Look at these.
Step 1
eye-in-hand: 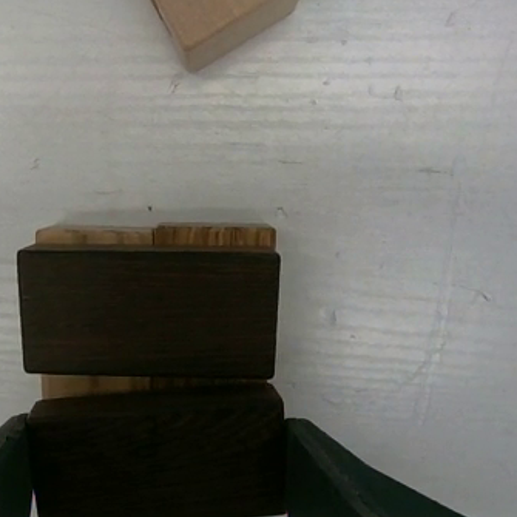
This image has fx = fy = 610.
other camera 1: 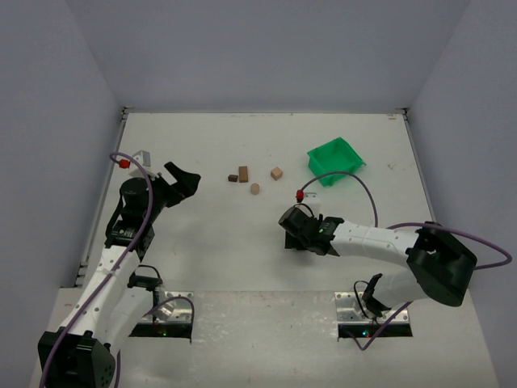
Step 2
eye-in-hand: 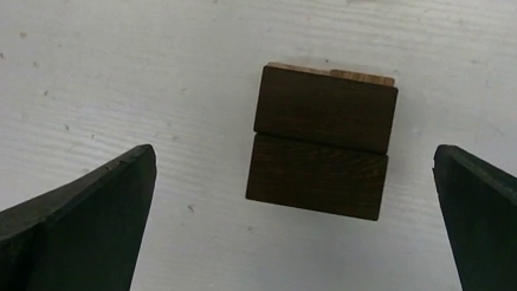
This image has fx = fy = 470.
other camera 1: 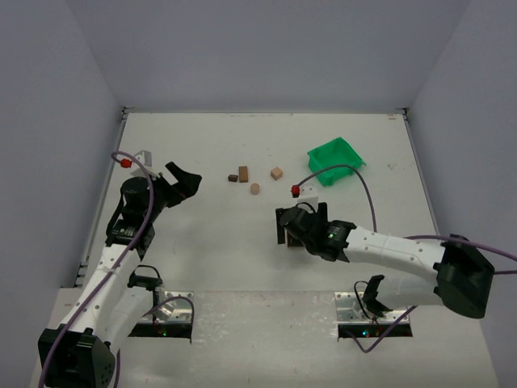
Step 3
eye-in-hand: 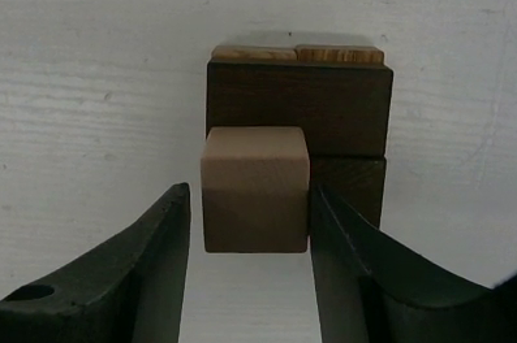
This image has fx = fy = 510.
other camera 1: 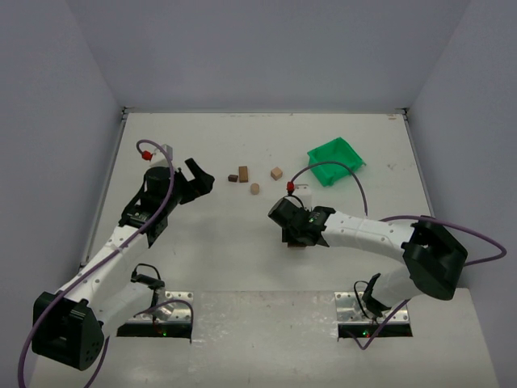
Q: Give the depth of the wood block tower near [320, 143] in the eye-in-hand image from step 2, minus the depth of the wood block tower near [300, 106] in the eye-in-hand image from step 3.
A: 37 mm.
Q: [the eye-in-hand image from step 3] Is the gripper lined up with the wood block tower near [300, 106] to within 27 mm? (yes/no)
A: Yes.
